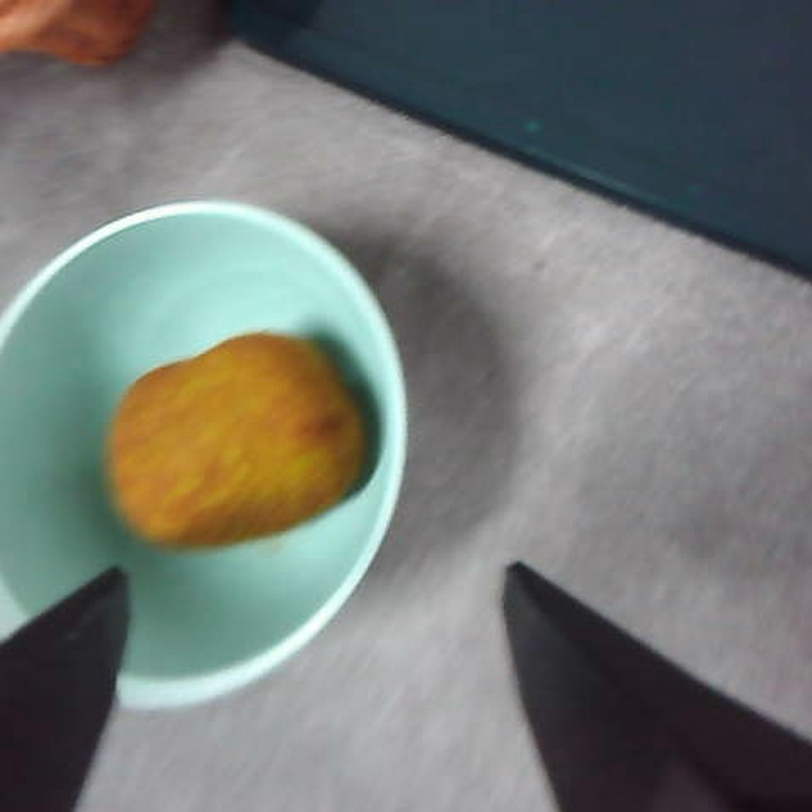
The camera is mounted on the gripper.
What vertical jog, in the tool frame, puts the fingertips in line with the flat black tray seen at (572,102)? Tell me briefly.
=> 0.073m up in the tool frame.
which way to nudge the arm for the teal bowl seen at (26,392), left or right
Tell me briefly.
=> Going by the photo, left.
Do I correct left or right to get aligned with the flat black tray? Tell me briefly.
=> I'd say right.
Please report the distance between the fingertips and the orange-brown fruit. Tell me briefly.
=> It measures 0.078m.
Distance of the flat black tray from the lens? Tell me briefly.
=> It's 0.225m away.
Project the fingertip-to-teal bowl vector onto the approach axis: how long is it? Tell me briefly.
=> It's 0.100m.
